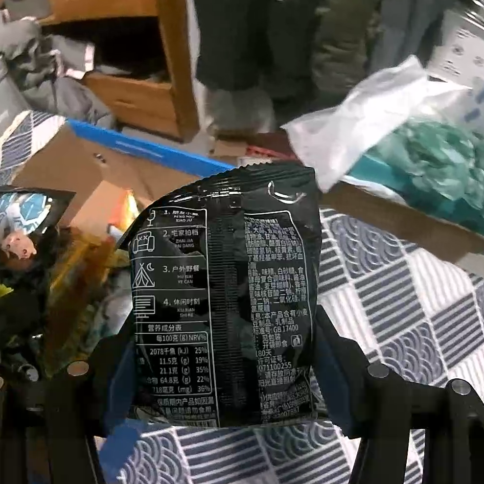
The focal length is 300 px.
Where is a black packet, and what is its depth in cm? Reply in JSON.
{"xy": [225, 252], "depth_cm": 10.6}
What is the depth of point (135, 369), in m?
0.093
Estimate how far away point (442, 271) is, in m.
0.282
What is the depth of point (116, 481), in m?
0.210
